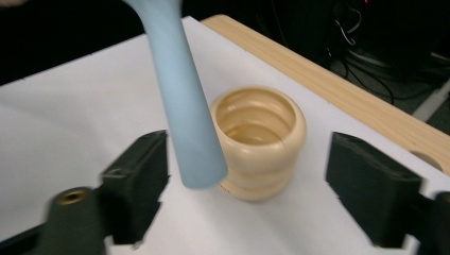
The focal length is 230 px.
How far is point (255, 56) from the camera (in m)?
0.456
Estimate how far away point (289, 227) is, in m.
0.251
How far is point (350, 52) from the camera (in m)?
1.529
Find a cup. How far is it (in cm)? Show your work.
Location: (258, 118)
Edge pixels: (253, 86), (269, 196)
Size in the image = √((269 − 253)² + (196 − 86)²) = 111 px
Physical size ≈ 12.3 cm
Distance = focal length × physical size ÷ size in the image = 230 × 12.3 ÷ 111 = 25.5 cm
